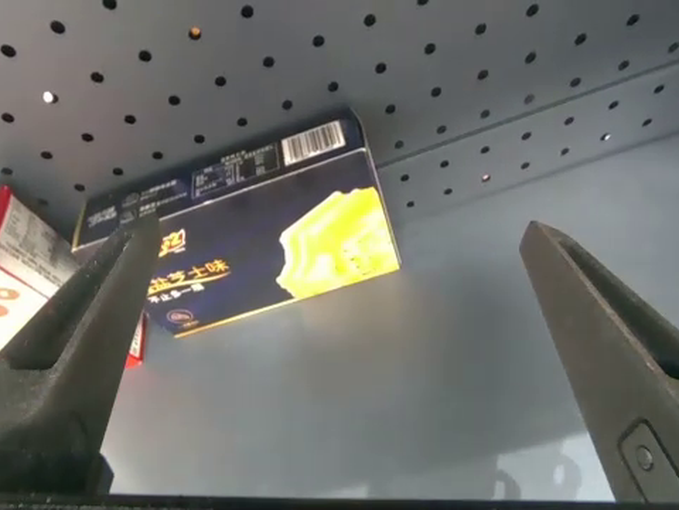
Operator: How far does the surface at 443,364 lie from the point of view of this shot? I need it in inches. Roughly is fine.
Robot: 10 in
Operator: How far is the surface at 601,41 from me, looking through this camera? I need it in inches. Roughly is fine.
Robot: 10 in
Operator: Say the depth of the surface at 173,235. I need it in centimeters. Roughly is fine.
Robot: 24 cm
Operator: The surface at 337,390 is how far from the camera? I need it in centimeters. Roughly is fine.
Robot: 27 cm
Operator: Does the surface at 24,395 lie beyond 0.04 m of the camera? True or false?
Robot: true
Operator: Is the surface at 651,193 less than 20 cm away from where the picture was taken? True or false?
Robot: false
